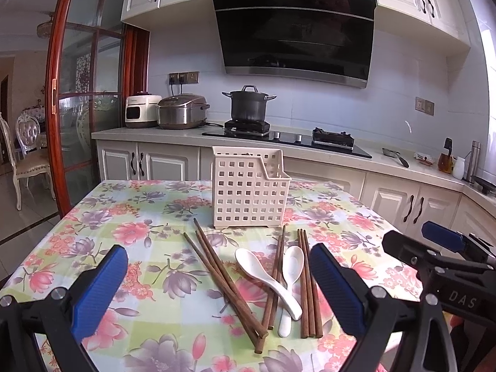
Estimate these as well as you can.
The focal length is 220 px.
(1) Hey, how wide's the cream perforated plastic utensil basket? Report lengths in cm.
Solution: Around 14.6 centimetres, I'd say.
(2) So how far away from us is the floral cloth at pixel <168, 336> in this picture? Report lengths in cm.
Solution: Looks like 20.3 centimetres.
(3) Of the two, the black pot at pixel <248, 105> and the cream perforated plastic utensil basket, which is closest to the camera?
Solution: The cream perforated plastic utensil basket is nearer the lens.
